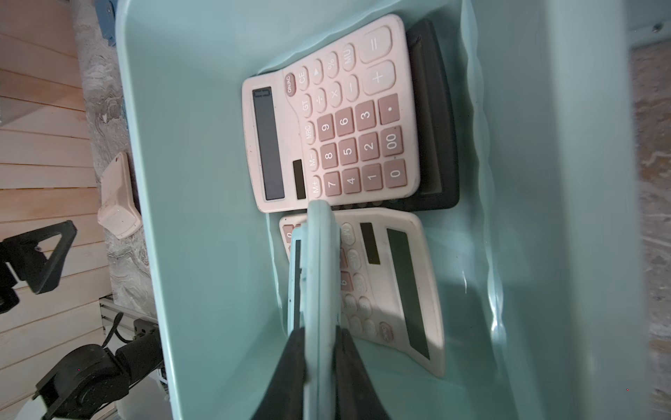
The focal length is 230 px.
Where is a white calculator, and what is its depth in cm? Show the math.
Position in the image: (396, 291)
Edges: (381, 207), (393, 347)
Span in the image = sqrt((393 - 381)^2 + (347 - 207)^2) = 141 px
Real span ≈ 10.0 cm
Distance = focal length * real span / span in the image = 230 * 10.0 / 141 = 16.3 cm
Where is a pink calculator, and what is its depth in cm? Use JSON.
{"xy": [327, 120], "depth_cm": 18.9}
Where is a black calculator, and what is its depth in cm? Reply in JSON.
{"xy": [435, 109], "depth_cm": 15.8}
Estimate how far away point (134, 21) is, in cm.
14.7
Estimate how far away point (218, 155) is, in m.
0.200
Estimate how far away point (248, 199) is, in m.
0.223
